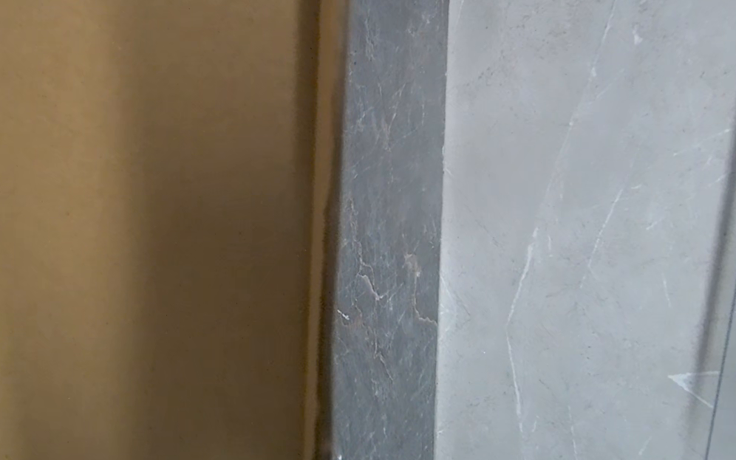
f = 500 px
<question>Estimate the distance from the camera to the surface at (627, 219). A rough figure will do.</question>
<answer>441 mm.</answer>
<question>How far is the surface at (596, 335) from me, looking through this camera? A rough figure will do.</question>
<answer>473 mm.</answer>
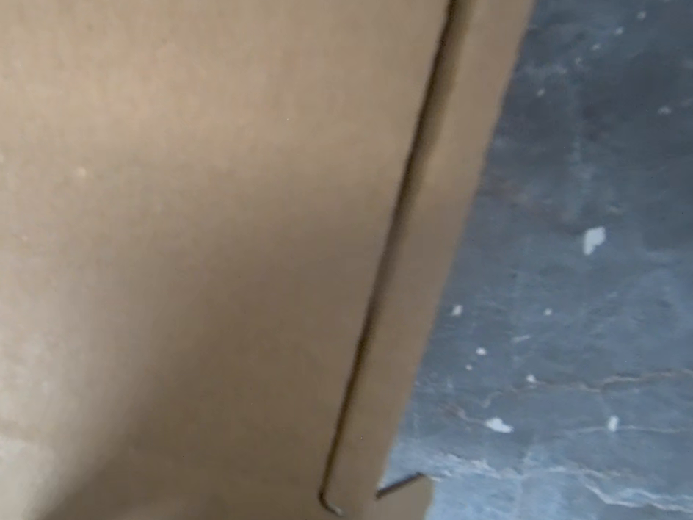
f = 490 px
<question>Estimate the distance from the camera to the surface at (594, 343). A rough figure will do.</question>
<answer>144 mm.</answer>
<question>How far is the surface at (34, 375) from me, looking through this camera? A rough figure will do.</question>
<answer>70 mm.</answer>
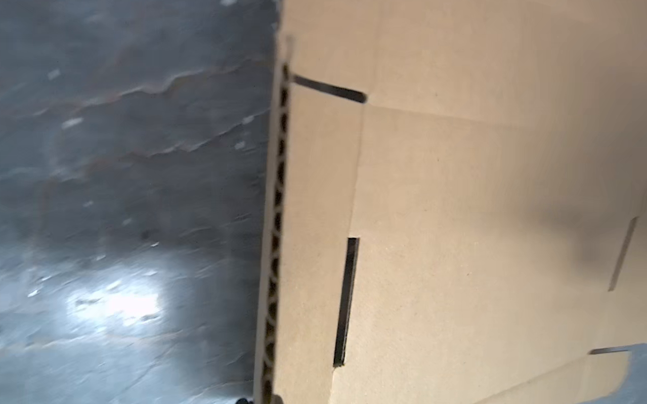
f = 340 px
<question>Estimate the distance from the camera to the surface at (112, 219). A rough figure will do.</question>
<answer>114 mm.</answer>
<question>How far is the surface at (142, 55) from me, looking through this camera? A rough figure will do.</question>
<answer>110 mm.</answer>
